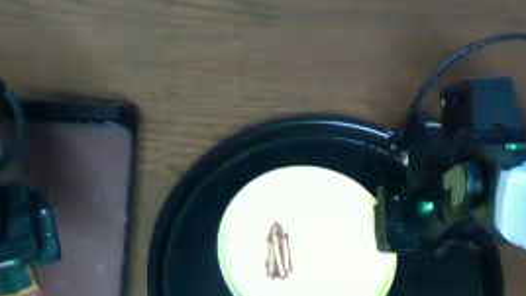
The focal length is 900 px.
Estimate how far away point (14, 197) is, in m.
0.732
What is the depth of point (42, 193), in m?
0.759
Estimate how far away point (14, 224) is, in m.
0.726
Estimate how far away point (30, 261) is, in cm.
72.3
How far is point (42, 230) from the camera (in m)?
0.744
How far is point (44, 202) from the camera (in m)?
0.756
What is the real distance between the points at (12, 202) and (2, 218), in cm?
1.8
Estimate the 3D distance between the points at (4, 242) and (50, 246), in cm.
3.9
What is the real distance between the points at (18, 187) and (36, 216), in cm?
3.0
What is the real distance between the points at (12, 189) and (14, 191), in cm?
0.2
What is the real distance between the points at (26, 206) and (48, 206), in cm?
3.0
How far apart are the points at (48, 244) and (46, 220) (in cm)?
2.0
